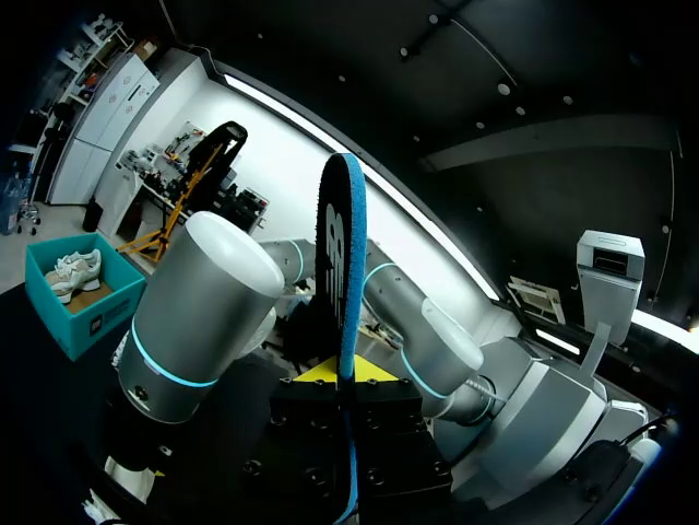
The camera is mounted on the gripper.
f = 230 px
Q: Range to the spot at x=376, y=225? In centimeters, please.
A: 339.2
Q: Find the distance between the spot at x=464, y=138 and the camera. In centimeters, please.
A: 187.6
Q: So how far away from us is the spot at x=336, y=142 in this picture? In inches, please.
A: 103.8
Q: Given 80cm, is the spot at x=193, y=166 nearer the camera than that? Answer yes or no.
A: no
